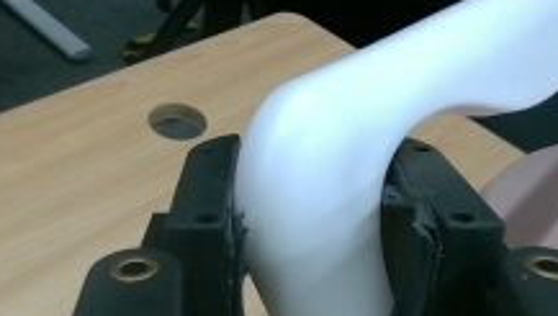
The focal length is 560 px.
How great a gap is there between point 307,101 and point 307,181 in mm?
13

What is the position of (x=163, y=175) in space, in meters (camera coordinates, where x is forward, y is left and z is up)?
(0.427, 0.089, -0.014)

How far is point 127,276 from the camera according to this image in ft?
0.247

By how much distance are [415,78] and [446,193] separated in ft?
0.081

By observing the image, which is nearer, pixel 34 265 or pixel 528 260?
pixel 528 260

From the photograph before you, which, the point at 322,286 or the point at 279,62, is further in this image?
the point at 279,62

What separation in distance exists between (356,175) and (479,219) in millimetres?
22

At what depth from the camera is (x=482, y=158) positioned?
0.527 metres

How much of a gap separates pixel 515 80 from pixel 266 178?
0.077 m

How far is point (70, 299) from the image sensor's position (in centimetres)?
33.2

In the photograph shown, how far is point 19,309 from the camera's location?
1.047ft

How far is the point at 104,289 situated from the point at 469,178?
47.1 cm

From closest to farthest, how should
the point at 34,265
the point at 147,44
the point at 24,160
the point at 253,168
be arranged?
the point at 253,168
the point at 34,265
the point at 24,160
the point at 147,44

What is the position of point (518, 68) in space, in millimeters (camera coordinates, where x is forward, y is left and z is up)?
(136, -57, 21)

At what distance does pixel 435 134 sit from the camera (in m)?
0.540

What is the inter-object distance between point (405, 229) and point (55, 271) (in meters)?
0.306

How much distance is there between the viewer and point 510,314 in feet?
0.236

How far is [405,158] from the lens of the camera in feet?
0.346

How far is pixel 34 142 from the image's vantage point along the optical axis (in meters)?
0.425

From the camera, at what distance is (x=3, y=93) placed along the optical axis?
145.3cm

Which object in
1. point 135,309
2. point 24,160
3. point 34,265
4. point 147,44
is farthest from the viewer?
point 147,44

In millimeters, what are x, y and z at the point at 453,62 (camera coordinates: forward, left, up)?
(113, -35, 19)

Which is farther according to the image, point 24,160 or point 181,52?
point 181,52
